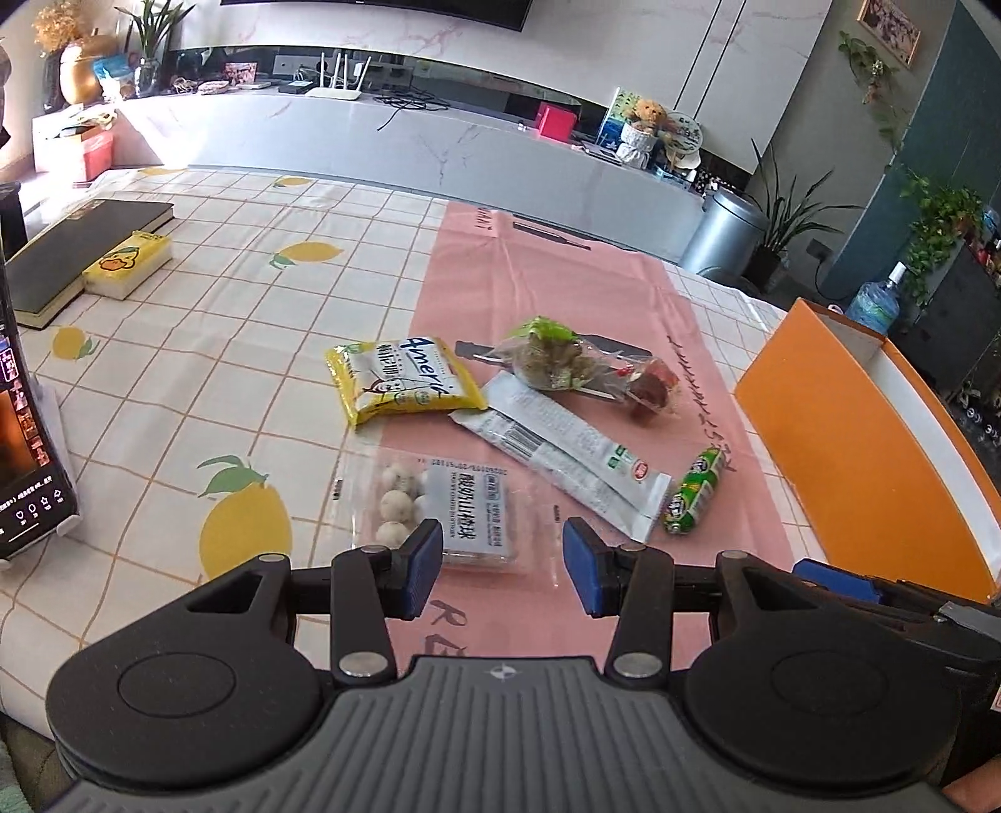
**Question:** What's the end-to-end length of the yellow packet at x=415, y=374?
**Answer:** 82 millimeters

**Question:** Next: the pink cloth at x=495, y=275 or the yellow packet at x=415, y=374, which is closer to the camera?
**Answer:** The yellow packet

